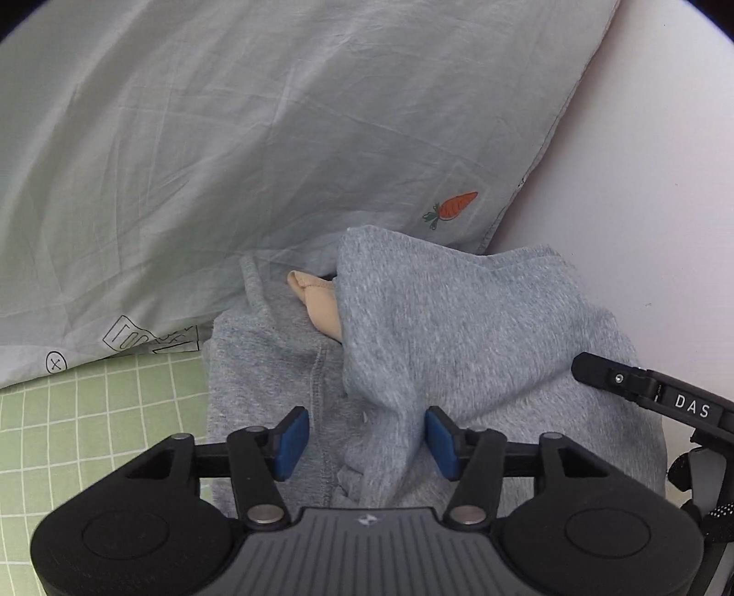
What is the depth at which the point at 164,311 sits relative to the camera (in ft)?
0.958

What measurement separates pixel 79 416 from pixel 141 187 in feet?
0.760

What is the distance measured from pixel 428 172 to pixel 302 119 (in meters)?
0.122

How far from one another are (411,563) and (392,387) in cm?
10.8

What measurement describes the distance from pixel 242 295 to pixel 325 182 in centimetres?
13.2

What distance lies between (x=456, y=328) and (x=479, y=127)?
0.203 m

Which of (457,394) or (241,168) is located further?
(241,168)

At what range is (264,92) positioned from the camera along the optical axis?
0.186m

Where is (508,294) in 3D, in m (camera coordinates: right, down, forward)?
(0.091, -0.026, 0.204)

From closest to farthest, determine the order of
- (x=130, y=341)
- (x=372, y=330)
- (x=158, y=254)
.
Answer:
(x=372, y=330) → (x=158, y=254) → (x=130, y=341)

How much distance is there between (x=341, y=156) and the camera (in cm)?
24.1

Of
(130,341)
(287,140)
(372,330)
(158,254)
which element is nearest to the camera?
(372,330)

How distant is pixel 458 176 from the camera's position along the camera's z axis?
29.2 cm

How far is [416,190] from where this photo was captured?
0.287 meters

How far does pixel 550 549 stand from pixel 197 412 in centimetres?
32.5

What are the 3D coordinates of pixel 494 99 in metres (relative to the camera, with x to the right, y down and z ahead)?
(0.113, -0.209, 0.235)

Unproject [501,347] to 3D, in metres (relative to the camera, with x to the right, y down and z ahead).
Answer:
(0.076, 0.007, 0.183)

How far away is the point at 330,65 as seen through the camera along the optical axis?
182mm

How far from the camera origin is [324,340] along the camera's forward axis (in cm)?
20.6

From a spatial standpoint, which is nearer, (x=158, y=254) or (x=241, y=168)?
(x=241, y=168)

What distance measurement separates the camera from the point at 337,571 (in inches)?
1.83

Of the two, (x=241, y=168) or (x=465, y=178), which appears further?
(x=465, y=178)

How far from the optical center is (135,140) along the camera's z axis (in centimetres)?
17.8
